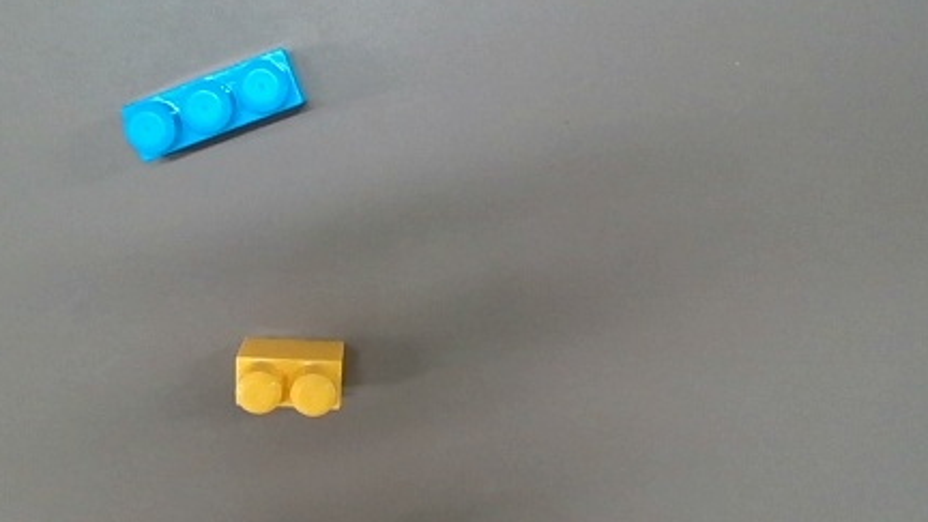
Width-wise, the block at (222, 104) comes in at 32 millimetres.
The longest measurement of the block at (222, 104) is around 94 millimetres.
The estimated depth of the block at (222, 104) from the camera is 437 millimetres.
